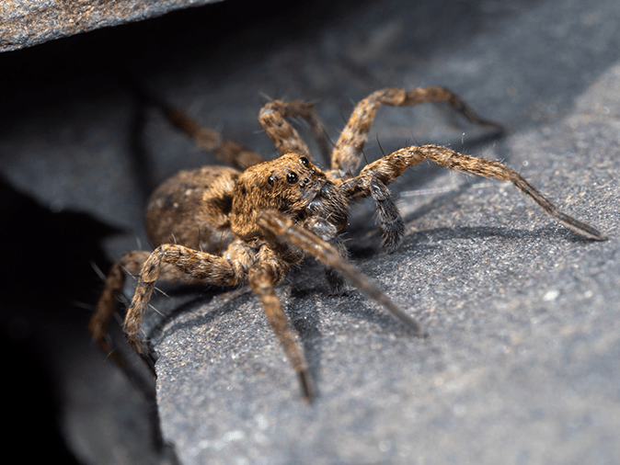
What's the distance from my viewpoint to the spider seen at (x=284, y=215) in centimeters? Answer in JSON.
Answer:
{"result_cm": 3.3}
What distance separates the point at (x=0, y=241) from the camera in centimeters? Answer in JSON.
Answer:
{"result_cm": 4.3}
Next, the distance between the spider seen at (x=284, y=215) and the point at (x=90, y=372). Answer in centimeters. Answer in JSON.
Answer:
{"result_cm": 1.8}
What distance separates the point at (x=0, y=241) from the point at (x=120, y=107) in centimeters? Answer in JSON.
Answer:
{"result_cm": 1.1}
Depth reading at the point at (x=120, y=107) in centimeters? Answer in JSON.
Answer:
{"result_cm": 4.3}
